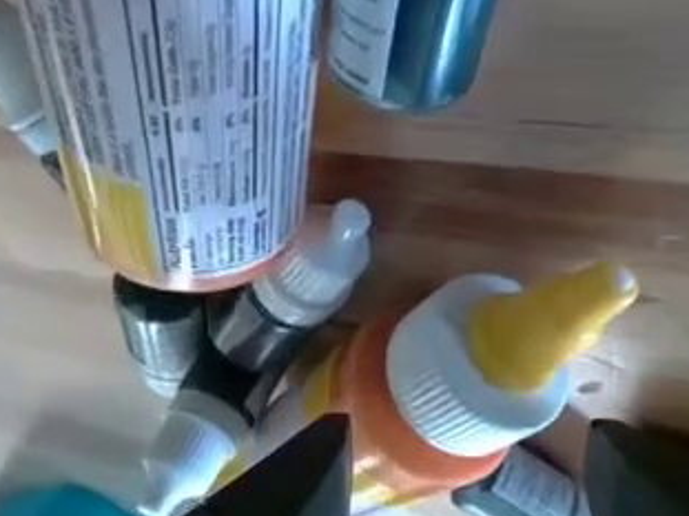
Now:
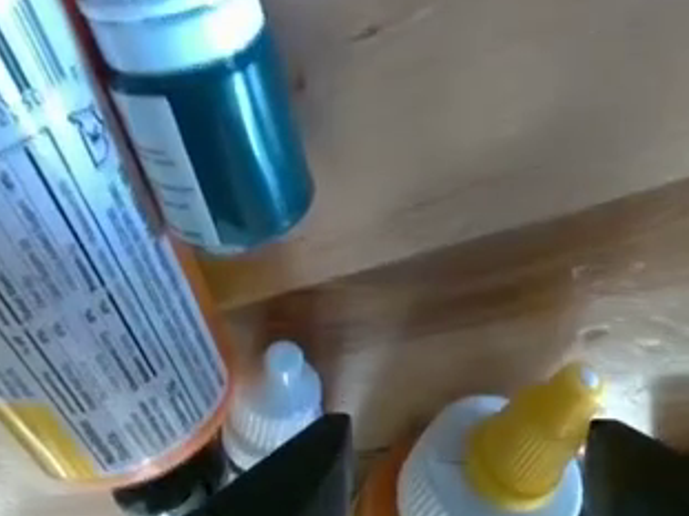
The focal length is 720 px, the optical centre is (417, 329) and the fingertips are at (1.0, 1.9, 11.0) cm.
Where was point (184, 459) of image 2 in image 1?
[231, 286]
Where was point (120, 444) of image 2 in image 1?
[193, 251]
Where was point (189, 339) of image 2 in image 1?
[292, 173]
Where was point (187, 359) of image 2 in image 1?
[283, 192]
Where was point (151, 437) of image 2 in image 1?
[222, 254]
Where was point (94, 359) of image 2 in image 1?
[212, 164]
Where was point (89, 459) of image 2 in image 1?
[155, 255]
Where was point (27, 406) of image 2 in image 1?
[124, 186]
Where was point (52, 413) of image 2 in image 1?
[145, 201]
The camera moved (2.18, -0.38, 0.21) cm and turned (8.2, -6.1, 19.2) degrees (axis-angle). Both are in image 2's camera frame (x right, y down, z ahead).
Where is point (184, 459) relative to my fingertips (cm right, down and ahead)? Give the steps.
Match in image 1: (231, 286)
Lens distortion: small
With the camera's turn undone = (231, 286) rotated by (-8.2, 6.1, -19.2) degrees = (322, 437)
Parallax in x = 322 - 184 = 138 px
Pixels from centre = 322 - 417 = -95 px
Depth = (focal length * move right - pixels from centre * move ahead) / parallax = (720 * 2.18 - (-95) * 0.21) / 138 = (1569.6 - (-19.95)) / 138 = 1589.55 / 138 = 11.5 cm
Right of the camera = (x - centre x) * depth / focal length = (184 - 417) * 11.5 / 720 = -3.7 cm
Down from the camera = (y - centre y) * depth / focal length = (459 - 329) * 11.5 / 720 = 2.1 cm
From the fingertips = (right, down, depth) - fingertips = (-3.7, 2.1, 11.5) - (1.0, 1.9, 11.0) = (-4.7, 0.2, 0.5) cm
Would closing now pinch that exact spot? maybe
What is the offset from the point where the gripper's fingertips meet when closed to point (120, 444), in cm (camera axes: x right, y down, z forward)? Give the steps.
Match in image 1: (193, 251)
Lens distortion: small
With the camera's turn undone = (193, 251) rotated by (-8.2, 6.1, -19.2) degrees = (277, 417)
Parallax in x = 277 - 120 = 157 px
Pixels from centre = 277 - 417 = -140 px
Depth = (focal length * move right - pixels from centre * move ahead) / parallax = (720 * 2.18 - (-140) * 0.21) / 157 = (1569.6 - (-29.4)) / 157 = 1599 / 157 = 10.2 cm
Right of the camera = (x - centre x) * depth / focal length = (120 - 417) * 10.2 / 720 = -4.2 cm
Down from the camera = (y - centre y) * depth / focal length = (444 - 329) * 10.2 / 720 = 1.6 cm
From the fingertips = (right, down, depth) - fingertips = (-4.2, 1.6, 10.2) - (1.0, 1.9, 11.0) = (-5.2, -0.3, -0.8) cm
Would closing now pinch that exact spot? no
